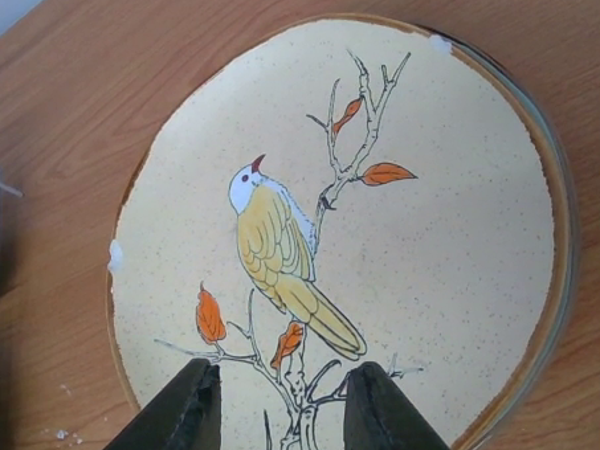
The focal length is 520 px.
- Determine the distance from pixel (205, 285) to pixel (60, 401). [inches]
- Around 6.1 in, point to point.
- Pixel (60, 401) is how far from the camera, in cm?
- It's about 31.7 cm away.
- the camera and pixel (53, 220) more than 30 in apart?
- no
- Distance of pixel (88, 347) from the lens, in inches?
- It's roughly 12.5 in from the lens.
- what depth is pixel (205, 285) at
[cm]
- Roughly 23.8 cm from the viewpoint.
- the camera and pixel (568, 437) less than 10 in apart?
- yes
